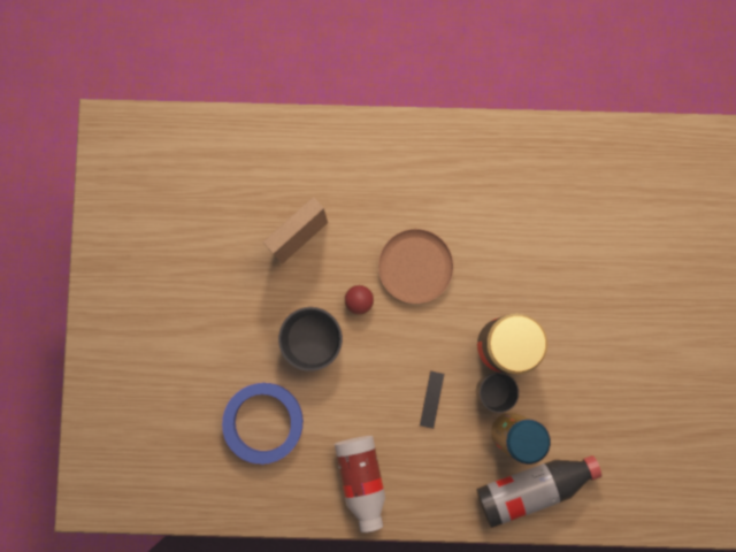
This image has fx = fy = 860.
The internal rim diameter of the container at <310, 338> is 3.0 in.
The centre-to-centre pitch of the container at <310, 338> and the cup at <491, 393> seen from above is 9.8 in.
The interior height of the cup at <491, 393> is 2.3 in.
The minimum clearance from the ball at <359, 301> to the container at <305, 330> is 0.9 in.
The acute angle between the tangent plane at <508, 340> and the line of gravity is 90°.
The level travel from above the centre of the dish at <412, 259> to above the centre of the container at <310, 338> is 6.7 in.
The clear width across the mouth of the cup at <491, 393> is 1.9 in.
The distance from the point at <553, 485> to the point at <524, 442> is 4.5 in.
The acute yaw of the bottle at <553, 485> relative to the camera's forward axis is 70°.
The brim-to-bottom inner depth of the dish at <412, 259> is 0.5 in.
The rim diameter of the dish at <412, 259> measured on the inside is 3.9 in.
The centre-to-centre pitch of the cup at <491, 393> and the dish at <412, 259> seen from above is 7.7 in.
